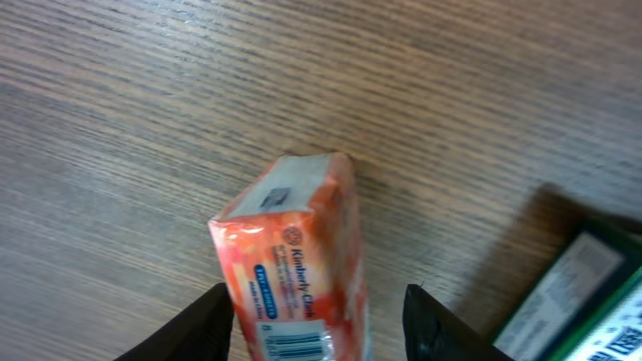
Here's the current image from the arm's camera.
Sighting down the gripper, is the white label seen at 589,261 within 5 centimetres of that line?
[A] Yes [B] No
B

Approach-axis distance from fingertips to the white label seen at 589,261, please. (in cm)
1.1 centimetres

